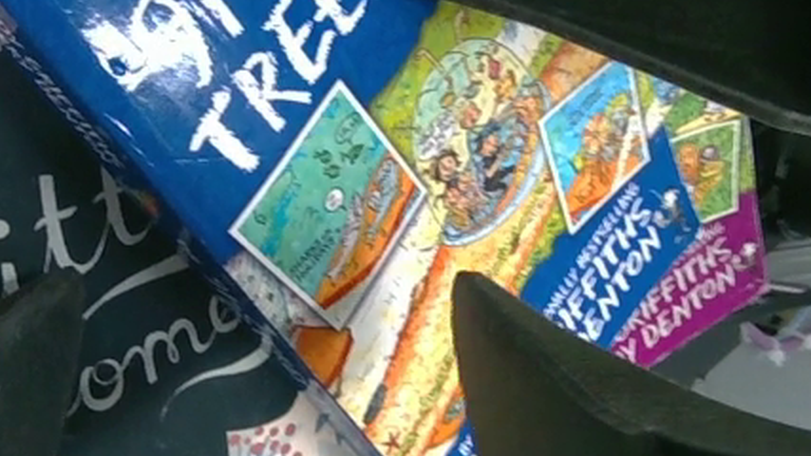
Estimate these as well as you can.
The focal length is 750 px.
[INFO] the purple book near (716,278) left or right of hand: Right.
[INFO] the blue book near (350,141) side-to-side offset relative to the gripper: Right 1.7 cm.
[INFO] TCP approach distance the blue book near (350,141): 2.6 cm.
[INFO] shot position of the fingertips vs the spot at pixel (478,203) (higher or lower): Lower.
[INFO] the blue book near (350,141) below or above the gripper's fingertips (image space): Above.
